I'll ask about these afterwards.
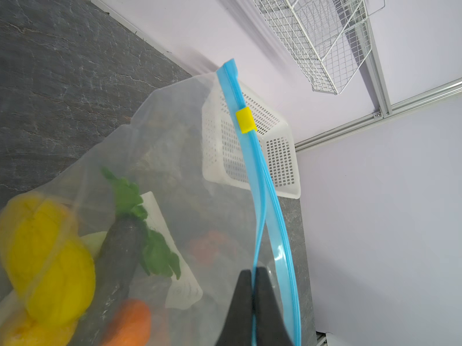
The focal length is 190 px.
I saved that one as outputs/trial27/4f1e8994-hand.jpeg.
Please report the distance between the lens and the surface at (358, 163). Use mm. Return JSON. {"estimate_mm": 749}
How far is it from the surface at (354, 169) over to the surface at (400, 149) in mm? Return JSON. {"estimate_mm": 164}
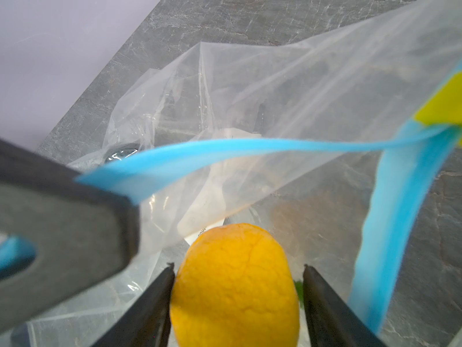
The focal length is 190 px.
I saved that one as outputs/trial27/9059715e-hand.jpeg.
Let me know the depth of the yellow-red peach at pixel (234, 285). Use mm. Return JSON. {"estimate_mm": 75}
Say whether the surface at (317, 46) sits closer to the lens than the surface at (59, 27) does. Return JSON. {"estimate": true}
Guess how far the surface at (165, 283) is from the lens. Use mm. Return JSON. {"estimate_mm": 83}
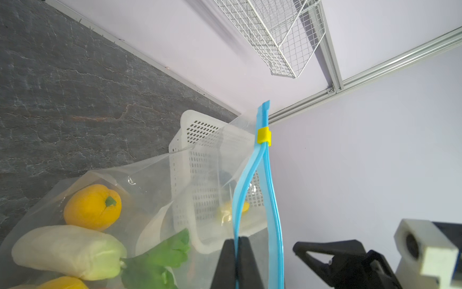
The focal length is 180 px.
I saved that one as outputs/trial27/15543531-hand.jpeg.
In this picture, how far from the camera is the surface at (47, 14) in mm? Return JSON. {"estimate_mm": 321}
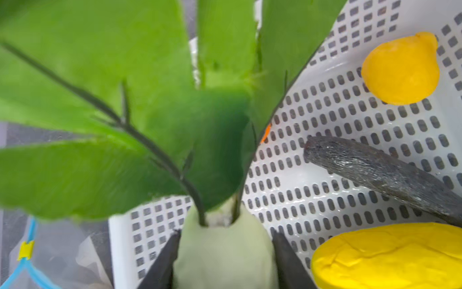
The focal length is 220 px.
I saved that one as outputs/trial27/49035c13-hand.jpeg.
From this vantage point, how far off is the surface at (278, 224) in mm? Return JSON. {"estimate_mm": 265}
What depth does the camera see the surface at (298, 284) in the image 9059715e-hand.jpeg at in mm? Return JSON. {"estimate_mm": 166}
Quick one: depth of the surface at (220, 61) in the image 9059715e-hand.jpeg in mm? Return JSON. {"estimate_mm": 287}
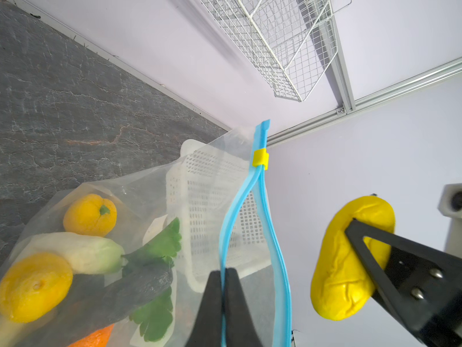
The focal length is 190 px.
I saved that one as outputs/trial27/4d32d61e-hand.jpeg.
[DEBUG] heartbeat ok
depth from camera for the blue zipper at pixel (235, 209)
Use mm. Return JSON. {"estimate_mm": 104}
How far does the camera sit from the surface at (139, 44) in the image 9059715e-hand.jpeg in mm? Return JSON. {"estimate_mm": 381}
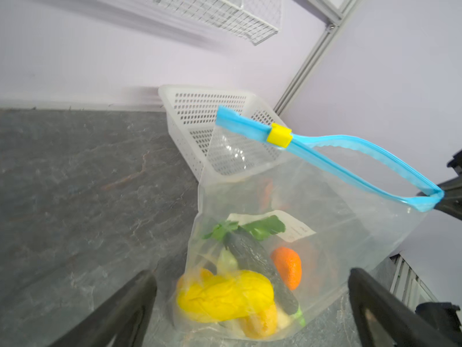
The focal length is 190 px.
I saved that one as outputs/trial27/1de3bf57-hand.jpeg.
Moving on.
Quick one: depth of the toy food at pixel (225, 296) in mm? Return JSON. {"estimate_mm": 241}
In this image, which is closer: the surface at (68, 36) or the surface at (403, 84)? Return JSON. {"estimate": "surface at (68, 36)"}
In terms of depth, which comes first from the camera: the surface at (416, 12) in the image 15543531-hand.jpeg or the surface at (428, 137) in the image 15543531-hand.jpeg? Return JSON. {"estimate": "surface at (416, 12) in the image 15543531-hand.jpeg"}
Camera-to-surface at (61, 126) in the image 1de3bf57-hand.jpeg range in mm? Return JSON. {"estimate_mm": 403}
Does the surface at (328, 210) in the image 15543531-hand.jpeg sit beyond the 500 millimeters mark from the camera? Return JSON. {"estimate": true}
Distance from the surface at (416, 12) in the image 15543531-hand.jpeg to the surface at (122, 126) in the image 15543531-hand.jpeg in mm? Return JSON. {"estimate_mm": 801}
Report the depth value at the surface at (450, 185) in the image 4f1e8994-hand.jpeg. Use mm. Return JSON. {"estimate_mm": 552}
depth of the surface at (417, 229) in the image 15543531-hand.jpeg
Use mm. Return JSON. {"estimate_mm": 149}
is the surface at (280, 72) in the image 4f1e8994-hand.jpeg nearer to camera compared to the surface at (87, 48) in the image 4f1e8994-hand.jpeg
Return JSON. {"estimate": false}
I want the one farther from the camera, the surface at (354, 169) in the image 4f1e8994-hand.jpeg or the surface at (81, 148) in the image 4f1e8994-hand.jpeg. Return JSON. {"estimate": "surface at (354, 169) in the image 4f1e8994-hand.jpeg"}
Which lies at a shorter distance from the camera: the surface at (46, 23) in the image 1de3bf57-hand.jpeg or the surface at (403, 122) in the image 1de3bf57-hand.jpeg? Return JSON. {"estimate": "surface at (46, 23) in the image 1de3bf57-hand.jpeg"}
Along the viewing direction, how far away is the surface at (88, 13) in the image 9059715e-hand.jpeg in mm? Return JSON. {"estimate_mm": 396}
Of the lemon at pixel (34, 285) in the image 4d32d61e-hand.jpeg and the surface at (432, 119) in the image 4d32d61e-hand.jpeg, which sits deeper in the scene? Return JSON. {"estimate": "surface at (432, 119) in the image 4d32d61e-hand.jpeg"}
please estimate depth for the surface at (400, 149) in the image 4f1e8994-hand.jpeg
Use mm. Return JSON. {"estimate_mm": 659}
